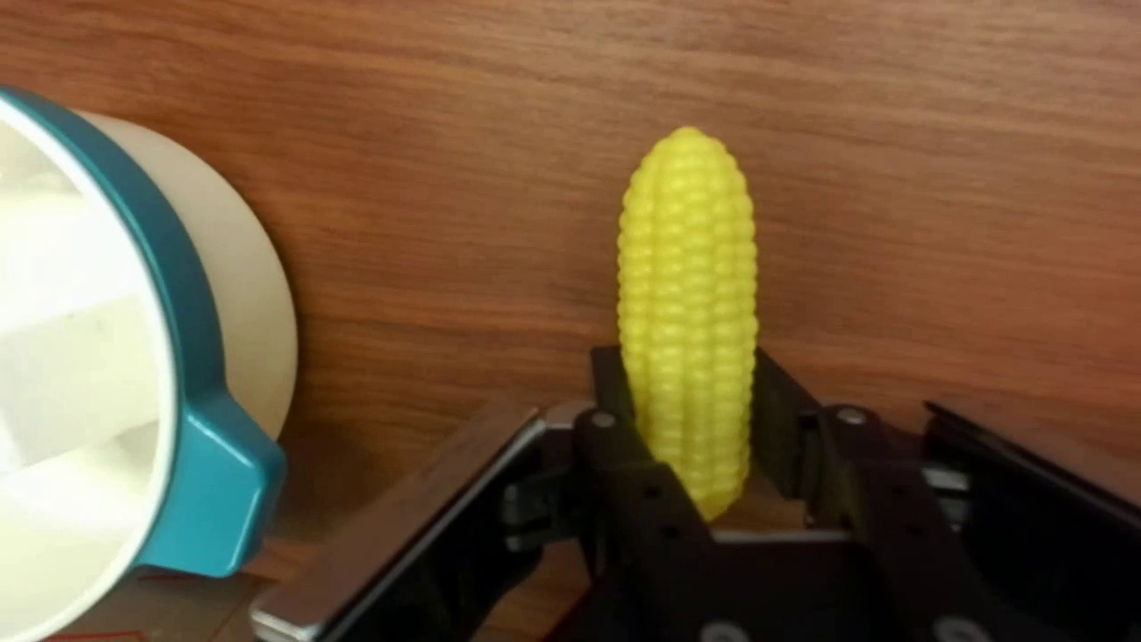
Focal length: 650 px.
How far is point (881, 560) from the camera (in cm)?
8.3
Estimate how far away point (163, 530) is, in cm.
14.1
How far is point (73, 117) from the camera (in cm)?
14.0
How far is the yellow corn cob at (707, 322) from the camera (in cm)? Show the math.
Actual size: about 3.2 cm
Edges: (619, 324), (756, 322)
Size in the image = sqrt((756 - 619)^2 + (324 - 322)^2) = 137 px
Depth = focal length * actual size / size in the image = 650 * 3.2 / 137 = 15.2 cm
